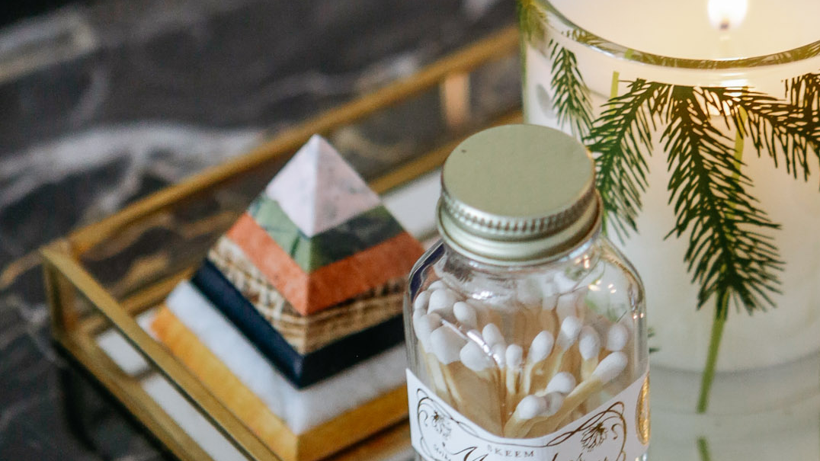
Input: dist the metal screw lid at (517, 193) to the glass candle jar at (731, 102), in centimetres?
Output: 6.2 centimetres.
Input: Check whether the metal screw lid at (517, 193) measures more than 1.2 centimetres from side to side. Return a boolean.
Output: True
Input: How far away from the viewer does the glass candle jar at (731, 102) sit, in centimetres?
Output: 59.1 centimetres.
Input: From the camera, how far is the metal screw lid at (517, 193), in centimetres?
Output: 54.6 centimetres.
